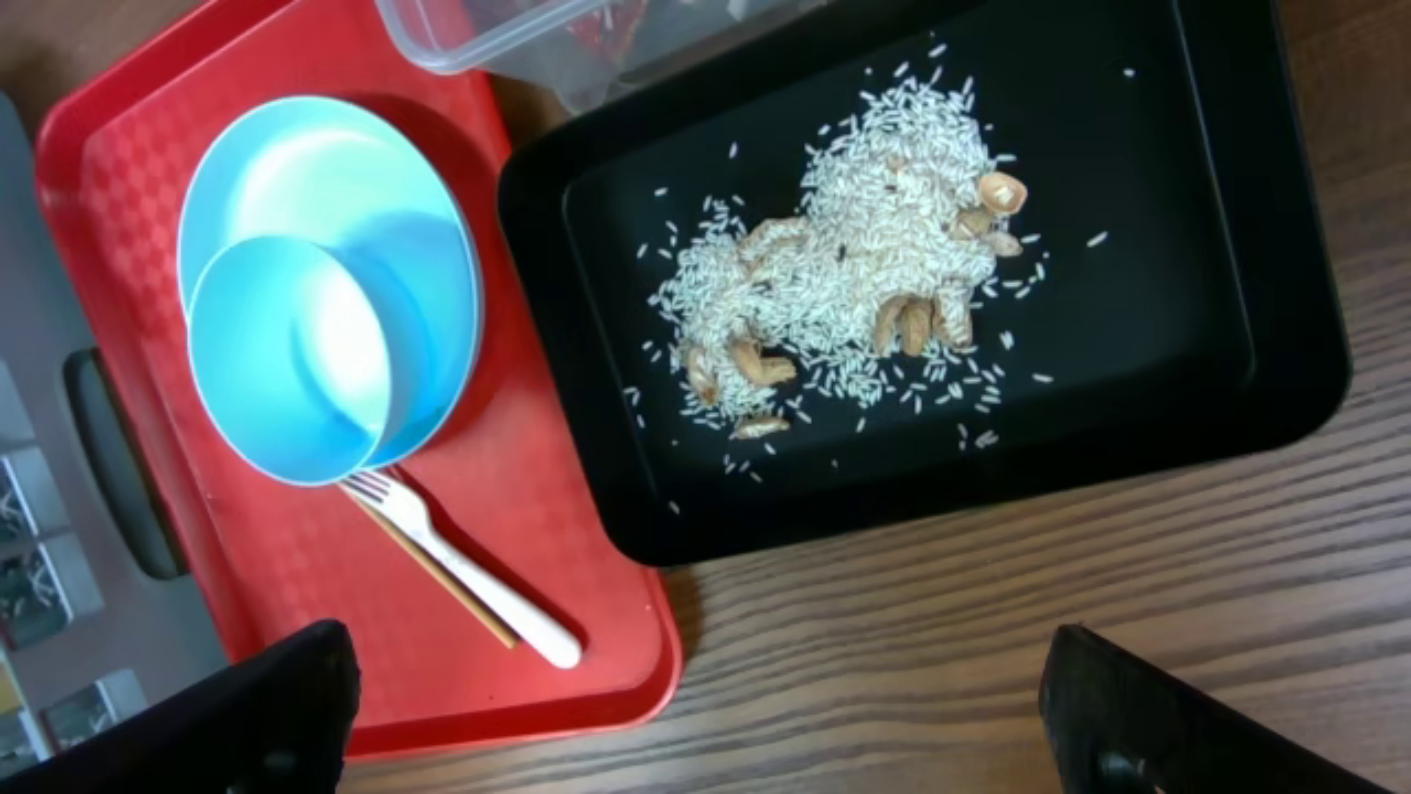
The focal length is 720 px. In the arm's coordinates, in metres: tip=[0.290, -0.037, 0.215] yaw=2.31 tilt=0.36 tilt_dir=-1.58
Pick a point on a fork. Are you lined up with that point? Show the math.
Fork: at (400, 503)
Where the gripper would land: (842, 386)
Error right in the picture ≈ -0.229 m
Error up in the picture ≈ -0.075 m
Picture right, in the arm's axes = (cos(yaw), sin(yaw)) = (cos(2.31), sin(2.31)) = (-0.674, 0.739)
Picture up, in the arm's axes = (-sin(yaw), cos(yaw)) = (-0.739, -0.674)
Move = error right × picture right + error up × picture up = -0.229 × (-0.674, 0.739) + (-0.075) × (-0.739, -0.674) = (0.210, -0.119) m
Target = tip + move = (0.290, -0.037) + (0.210, -0.119) = (0.500, -0.156) m
Length of the move = √(0.210² + (-0.119)²) = 0.241 m
Lined up (within 0.02 m)? 0.241 ≥ 0.02, so no
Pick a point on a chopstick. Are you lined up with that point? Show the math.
Chopstick: at (468, 598)
Where the gripper would land: (842, 386)
Error right in the picture ≈ -0.192 m
Error up in the picture ≈ -0.125 m
Picture right, in the arm's axes = (cos(yaw), sin(yaw)) = (cos(2.31), sin(2.31)) = (-0.674, 0.739)
Picture up, in the arm's axes = (-sin(yaw), cos(yaw)) = (-0.739, -0.674)
Move = error right × picture right + error up × picture up = -0.192 × (-0.674, 0.739) + (-0.125) × (-0.739, -0.674) = (0.222, -0.058) m
Target = tip + move = (0.290, -0.037) + (0.222, -0.058) = (0.512, -0.095) m
Length of the move = √(0.222² + (-0.058)²) = 0.229 m
Lined up (within 0.02 m)? 0.229 ≥ 0.02, so no
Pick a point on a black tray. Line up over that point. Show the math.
Black tray: at (1178, 323)
Where the gripper would land: (842, 386)
Error right in the picture ≈ 0.124 m
Error up in the picture ≈ 0.031 m
Picture right, in the arm's axes = (cos(yaw), sin(yaw)) = (cos(2.31), sin(2.31)) = (-0.674, 0.739)
Picture up, in the arm's axes = (-sin(yaw), cos(yaw)) = (-0.739, -0.674)
Move = error right × picture right + error up × picture up = 0.124 × (-0.674, 0.739) + 0.031 × (-0.739, -0.674) = (-0.106, 0.071) m
Target = tip + move = (0.290, -0.037) + (-0.106, 0.071) = (0.184, 0.034) m
Length of the move = √((-0.106)² + 0.071²) = 0.128 m
Lined up to begin with (within 0.02 m)? 0.128 ≥ 0.02, so no
